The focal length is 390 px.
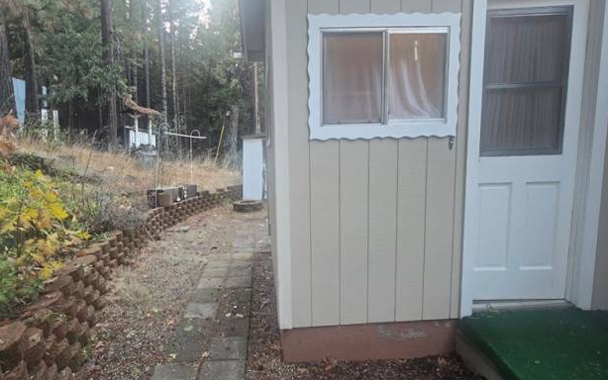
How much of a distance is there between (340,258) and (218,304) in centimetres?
151

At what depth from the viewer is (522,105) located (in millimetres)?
2670

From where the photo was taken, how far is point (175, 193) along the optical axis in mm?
7054

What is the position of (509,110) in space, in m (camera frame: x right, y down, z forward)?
(1.31, -0.51, 2.67)

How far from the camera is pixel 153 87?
19095mm

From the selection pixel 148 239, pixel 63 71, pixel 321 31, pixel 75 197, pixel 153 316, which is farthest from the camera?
pixel 63 71

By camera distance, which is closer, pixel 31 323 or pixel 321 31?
pixel 31 323

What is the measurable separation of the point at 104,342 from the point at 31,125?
7.17 metres

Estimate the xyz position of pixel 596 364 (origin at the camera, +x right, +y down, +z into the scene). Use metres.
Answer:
(1.48, 0.89, 2.11)

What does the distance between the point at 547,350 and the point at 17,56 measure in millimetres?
18812

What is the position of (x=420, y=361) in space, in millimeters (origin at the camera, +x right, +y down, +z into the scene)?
(737, 1105, 2563)

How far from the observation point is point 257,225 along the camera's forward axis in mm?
7092

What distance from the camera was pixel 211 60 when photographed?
2078 centimetres

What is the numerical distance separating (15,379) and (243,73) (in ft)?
66.6

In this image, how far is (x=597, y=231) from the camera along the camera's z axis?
262 cm

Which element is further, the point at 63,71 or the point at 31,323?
the point at 63,71

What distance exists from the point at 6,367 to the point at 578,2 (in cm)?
365

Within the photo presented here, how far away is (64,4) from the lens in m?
8.76

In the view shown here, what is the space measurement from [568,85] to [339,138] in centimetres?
149

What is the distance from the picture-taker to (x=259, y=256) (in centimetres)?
498

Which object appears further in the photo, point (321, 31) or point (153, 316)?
point (153, 316)

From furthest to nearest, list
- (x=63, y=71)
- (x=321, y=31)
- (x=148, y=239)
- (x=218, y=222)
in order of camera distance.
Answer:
(x=63, y=71) → (x=218, y=222) → (x=148, y=239) → (x=321, y=31)

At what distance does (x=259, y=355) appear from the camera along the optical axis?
2.61 m
